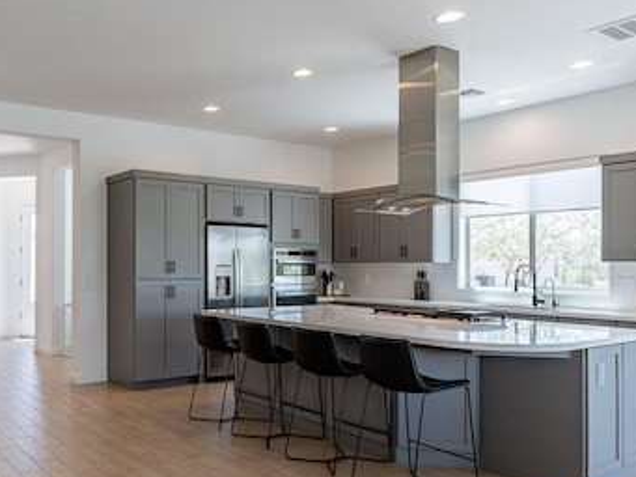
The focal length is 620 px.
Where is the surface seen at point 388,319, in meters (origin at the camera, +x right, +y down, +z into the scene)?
(0.52, 0.63, 4.89)

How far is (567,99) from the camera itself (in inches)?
261

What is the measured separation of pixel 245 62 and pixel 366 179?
3.68 metres

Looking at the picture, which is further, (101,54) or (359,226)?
(359,226)

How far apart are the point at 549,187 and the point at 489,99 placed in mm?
1122

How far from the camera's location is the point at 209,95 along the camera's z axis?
20.0ft

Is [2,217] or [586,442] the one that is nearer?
[586,442]

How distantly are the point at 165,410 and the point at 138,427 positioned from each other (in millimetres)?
605

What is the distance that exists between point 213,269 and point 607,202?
3.90 meters

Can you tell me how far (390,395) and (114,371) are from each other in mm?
3574

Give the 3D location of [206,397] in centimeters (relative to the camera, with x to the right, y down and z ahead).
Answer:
(-113, 160, 608)

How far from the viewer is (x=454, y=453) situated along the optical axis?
4.21 meters

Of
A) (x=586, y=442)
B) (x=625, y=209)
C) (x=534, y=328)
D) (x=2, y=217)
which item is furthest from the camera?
(x=2, y=217)

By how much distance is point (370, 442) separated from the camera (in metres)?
4.39

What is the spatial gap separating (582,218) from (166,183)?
4.23m

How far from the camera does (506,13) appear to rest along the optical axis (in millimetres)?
4368

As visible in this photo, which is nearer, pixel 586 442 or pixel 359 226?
pixel 586 442

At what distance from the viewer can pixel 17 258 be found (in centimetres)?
1042

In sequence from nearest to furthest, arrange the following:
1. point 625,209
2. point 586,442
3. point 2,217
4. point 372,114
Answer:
point 586,442 < point 625,209 < point 372,114 < point 2,217

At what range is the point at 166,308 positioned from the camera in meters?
6.47

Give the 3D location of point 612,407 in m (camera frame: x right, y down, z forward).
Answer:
(1.72, 1.01, 3.93)

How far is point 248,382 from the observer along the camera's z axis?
214 inches

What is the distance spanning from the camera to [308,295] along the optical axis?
25.7 ft
